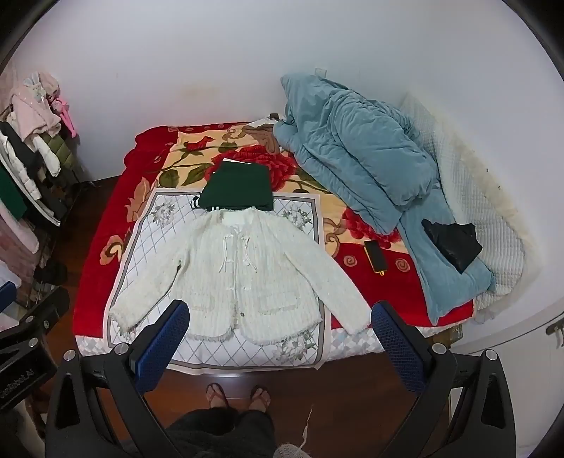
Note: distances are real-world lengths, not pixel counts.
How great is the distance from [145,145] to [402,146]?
155.9 cm

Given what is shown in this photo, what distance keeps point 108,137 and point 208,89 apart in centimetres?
99.0

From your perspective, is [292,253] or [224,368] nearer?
[224,368]

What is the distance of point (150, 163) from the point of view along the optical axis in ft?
3.667

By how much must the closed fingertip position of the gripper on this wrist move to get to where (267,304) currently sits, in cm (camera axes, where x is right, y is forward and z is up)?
(-3.0, 58.5, -18.1)

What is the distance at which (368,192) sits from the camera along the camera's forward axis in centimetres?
89.9

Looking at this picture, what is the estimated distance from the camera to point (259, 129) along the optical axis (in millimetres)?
1279

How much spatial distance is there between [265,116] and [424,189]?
45.26 inches

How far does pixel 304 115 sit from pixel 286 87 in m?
0.256

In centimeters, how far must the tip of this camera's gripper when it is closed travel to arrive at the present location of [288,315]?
60.6

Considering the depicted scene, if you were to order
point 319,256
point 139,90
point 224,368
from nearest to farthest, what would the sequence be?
point 224,368 → point 319,256 → point 139,90

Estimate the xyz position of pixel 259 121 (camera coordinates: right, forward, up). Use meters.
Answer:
(-0.113, 1.312, 0.814)

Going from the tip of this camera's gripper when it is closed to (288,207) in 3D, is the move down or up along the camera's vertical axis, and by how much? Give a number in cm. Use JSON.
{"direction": "up", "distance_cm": 18.5}

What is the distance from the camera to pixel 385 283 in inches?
30.94

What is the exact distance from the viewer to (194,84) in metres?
1.095

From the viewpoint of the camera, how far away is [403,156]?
0.762 metres

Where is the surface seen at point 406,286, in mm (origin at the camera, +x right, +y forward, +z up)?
(544, 767, -194)

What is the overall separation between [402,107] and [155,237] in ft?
5.995

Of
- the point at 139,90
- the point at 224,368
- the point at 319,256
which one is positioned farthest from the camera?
the point at 139,90

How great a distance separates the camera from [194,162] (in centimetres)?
112.9

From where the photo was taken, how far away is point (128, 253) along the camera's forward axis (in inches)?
31.06

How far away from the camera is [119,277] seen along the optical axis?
72.5cm

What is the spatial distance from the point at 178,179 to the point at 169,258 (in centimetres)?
49.0

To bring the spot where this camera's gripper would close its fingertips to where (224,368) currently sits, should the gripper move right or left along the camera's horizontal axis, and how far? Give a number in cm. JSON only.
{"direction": "left", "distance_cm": 17.8}

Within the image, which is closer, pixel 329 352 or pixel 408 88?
pixel 329 352

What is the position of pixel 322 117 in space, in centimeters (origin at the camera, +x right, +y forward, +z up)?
(25.2, 100.9, 66.4)

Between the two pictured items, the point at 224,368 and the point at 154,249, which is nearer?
the point at 224,368
